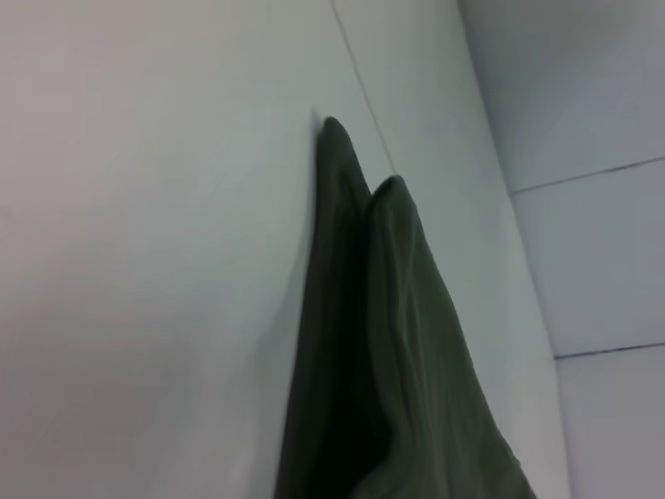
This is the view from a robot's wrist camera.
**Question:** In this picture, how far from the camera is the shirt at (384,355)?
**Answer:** 231 mm

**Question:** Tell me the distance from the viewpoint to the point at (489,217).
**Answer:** 759 mm

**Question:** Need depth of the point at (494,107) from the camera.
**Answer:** 933 mm

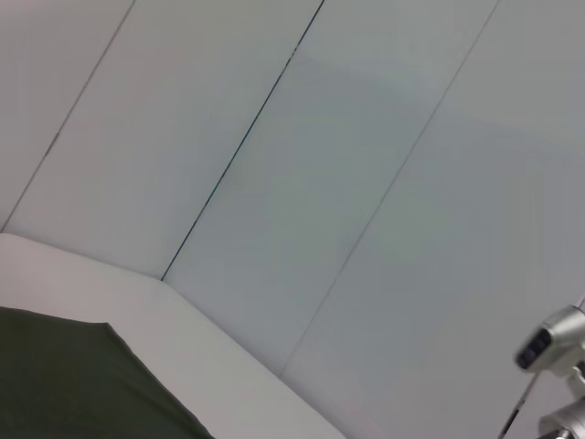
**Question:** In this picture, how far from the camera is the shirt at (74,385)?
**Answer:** 592 mm

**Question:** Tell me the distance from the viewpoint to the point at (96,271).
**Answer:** 1044 mm

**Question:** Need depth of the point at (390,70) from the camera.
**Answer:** 1121 mm

